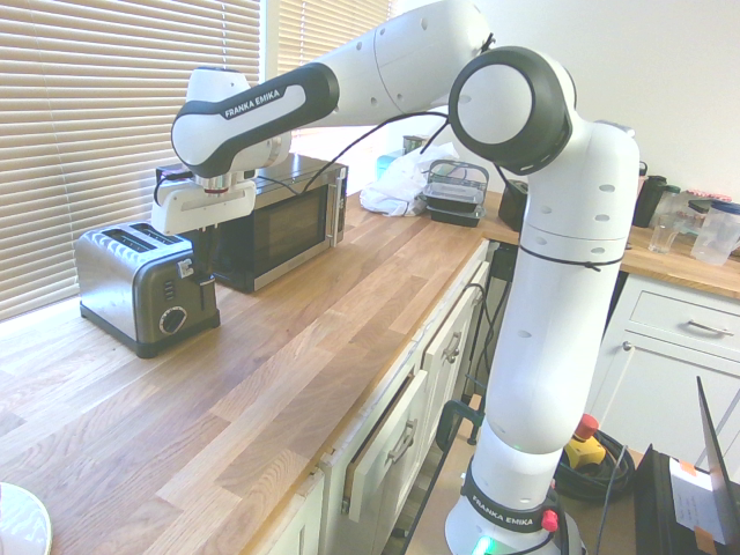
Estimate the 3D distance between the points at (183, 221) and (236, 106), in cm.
25.8
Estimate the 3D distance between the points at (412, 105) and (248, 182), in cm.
39.3
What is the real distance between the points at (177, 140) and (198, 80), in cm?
13.1
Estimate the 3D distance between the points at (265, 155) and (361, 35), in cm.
22.3
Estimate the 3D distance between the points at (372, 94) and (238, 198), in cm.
39.4
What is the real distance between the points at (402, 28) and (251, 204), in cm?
47.1
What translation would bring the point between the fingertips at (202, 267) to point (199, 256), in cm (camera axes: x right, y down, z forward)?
0.3, -2.0, -2.4
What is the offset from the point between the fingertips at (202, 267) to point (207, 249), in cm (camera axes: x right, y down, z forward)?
1.8, -3.3, -2.7
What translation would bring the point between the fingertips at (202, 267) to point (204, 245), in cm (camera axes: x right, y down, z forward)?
1.6, -3.8, -3.8
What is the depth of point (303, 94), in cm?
52.5
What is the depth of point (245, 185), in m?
0.818
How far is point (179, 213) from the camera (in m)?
0.730
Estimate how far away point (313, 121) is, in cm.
54.7
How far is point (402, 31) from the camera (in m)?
0.491
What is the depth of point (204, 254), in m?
0.827
